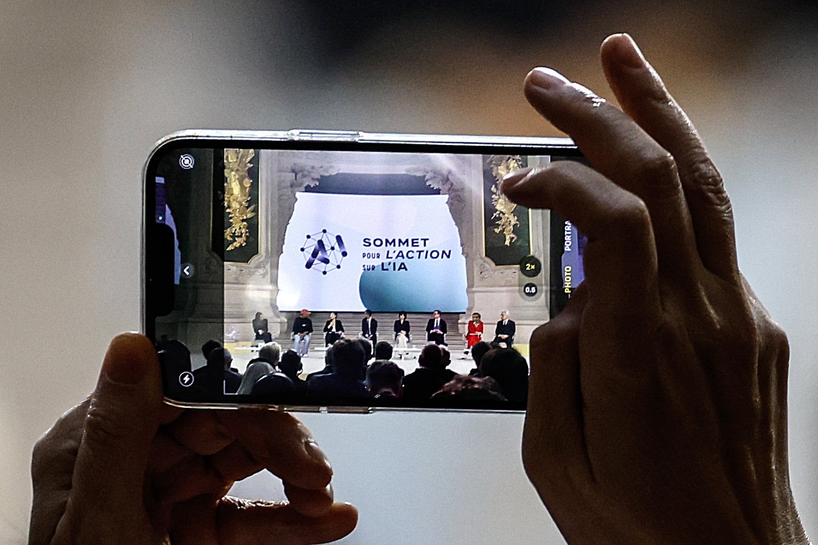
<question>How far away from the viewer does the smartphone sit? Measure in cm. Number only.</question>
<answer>29.3</answer>
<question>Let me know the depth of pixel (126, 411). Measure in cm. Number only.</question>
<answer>28.7</answer>
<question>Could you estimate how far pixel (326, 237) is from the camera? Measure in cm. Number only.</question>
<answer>29.6</answer>
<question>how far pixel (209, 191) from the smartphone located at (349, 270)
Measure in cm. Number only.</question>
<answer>4.6</answer>
